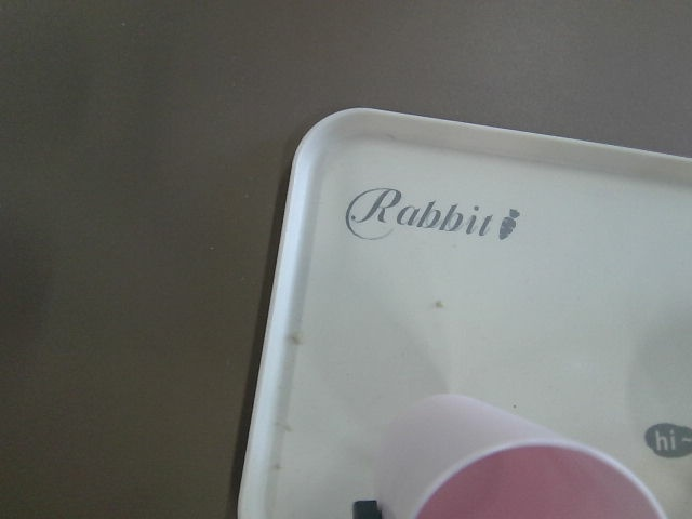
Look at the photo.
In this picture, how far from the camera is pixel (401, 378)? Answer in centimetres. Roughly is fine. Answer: 24 cm
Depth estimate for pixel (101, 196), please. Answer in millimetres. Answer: 246 mm
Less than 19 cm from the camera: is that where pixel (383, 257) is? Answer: No
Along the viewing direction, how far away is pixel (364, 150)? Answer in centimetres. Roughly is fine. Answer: 26 cm
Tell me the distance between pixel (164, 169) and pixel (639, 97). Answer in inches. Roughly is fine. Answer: 10 in
